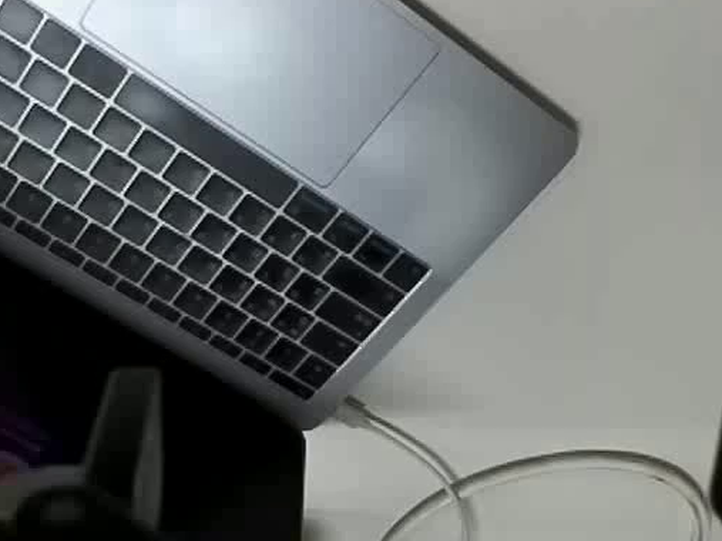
<question>Find the depth of the point at (694, 409).</question>
<answer>Approximately 59.7 centimeters.</answer>
<question>What depth does the camera see the point at (198, 249) at?</question>
<answer>Approximately 50.6 centimeters.</answer>
<question>From where this photo was taken, how far away is the point at (272, 147)?</question>
<answer>Approximately 48.5 centimeters.</answer>
